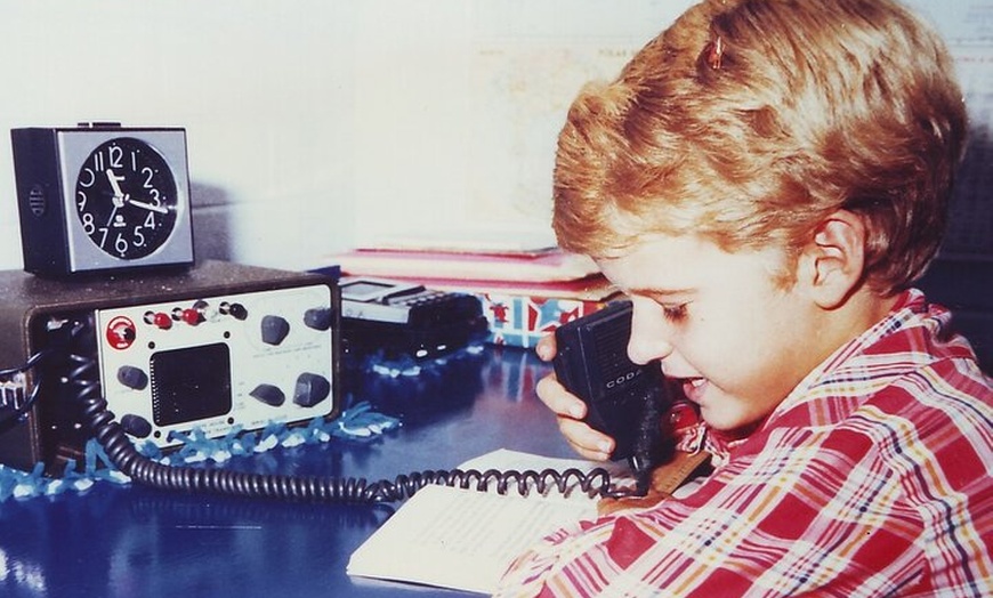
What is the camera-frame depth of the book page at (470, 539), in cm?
84.2
